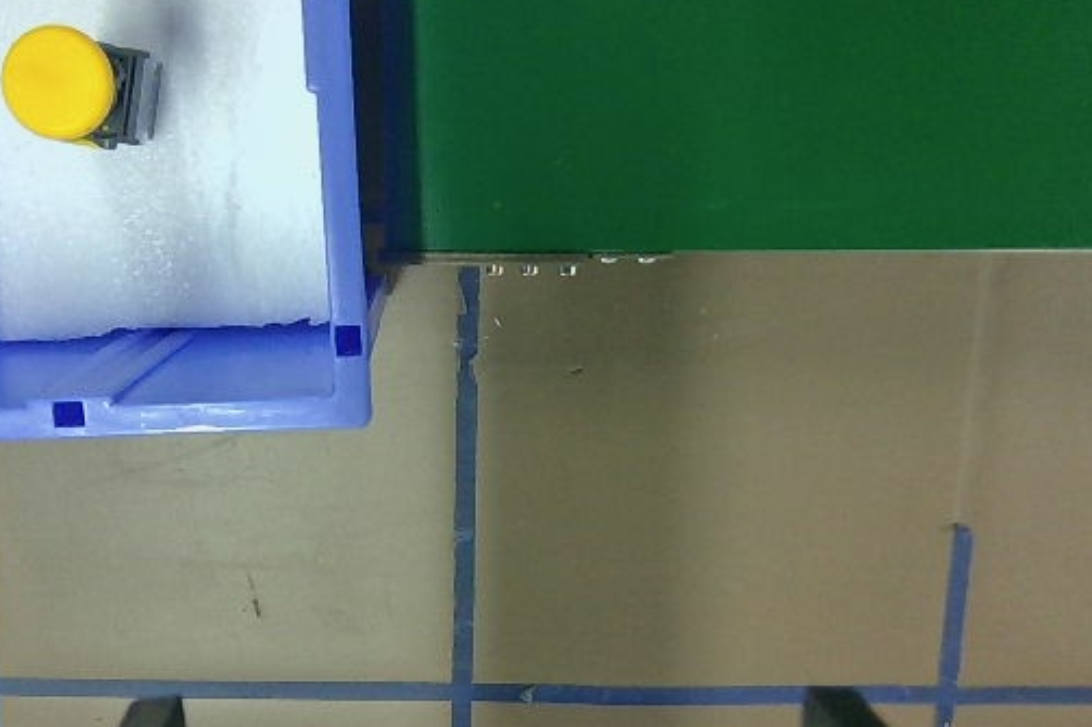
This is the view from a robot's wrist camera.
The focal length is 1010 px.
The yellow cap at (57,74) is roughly 3.8 centimeters across.
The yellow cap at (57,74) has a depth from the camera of 34.4 centimeters.
